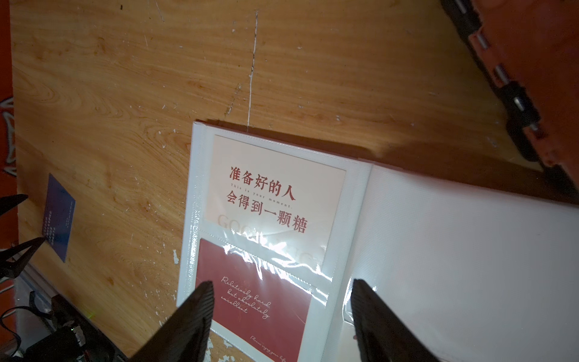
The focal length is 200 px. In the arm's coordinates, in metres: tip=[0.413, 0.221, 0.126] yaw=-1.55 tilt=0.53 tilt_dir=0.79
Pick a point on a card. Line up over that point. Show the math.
Card: pixel (262, 306)
Spot straight below the gripper: (325, 228)
Offset right in the image ≈ -0.069 m
Offset up in the image ≈ -0.092 m
Image right, in the arm's axes = (cos(yaw), sin(yaw)) = (cos(-1.55), sin(-1.55)) = (0.021, -1.000)
Image up, in the arm's axes = (-sin(yaw), cos(yaw)) = (1.000, 0.021)
Move = offset right * image right + offset up * image up = -0.069 * (0.021, -1.000) + (-0.092) * (1.000, 0.021) = (-0.093, 0.067) m
New position = tip + move = (0.413, 0.221) + (-0.093, 0.067) = (0.320, 0.288) m
Length of the move = sqrt((-0.093)^2 + 0.067^2) = 0.115 m
Lined up before the move (within 0.02 m)? 0.115 >= 0.02, so no
